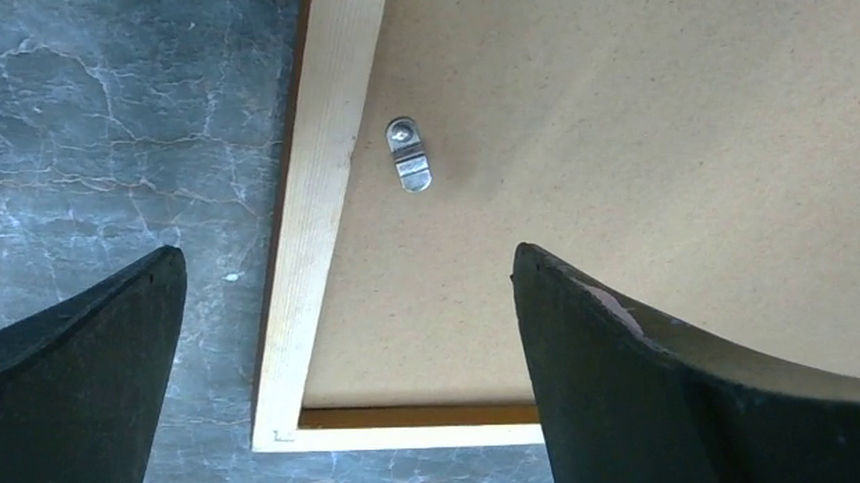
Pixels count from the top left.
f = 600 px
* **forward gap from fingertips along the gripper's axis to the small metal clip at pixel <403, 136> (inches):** 1.2
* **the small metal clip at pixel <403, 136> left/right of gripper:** right
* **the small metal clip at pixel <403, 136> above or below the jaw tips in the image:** above
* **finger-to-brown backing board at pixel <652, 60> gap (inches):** 3.8
